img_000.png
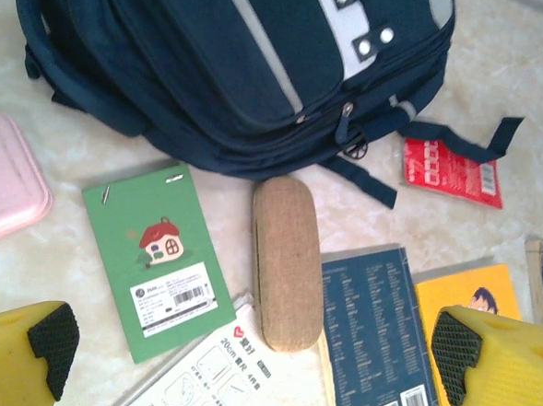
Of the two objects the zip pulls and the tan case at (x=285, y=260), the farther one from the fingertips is the zip pulls.
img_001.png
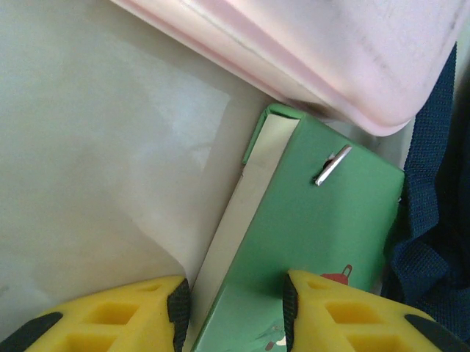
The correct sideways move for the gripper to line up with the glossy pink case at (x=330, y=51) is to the right.
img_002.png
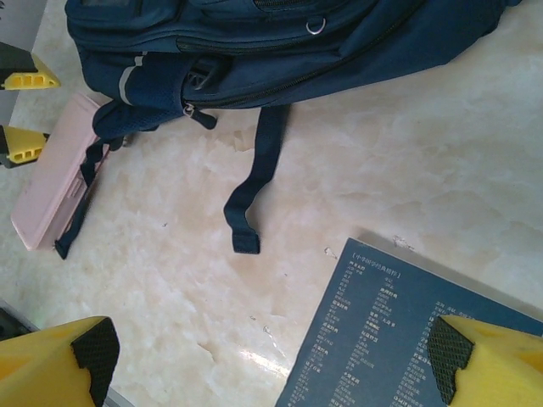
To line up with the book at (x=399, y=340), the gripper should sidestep right.
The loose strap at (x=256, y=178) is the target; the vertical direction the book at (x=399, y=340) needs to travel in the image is up.
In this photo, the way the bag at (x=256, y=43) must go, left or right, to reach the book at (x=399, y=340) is right.
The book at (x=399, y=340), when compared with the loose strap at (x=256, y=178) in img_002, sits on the right.
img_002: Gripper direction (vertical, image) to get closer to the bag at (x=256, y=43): up.
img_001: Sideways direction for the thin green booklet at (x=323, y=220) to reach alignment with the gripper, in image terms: left.
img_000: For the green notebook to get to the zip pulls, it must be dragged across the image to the right.
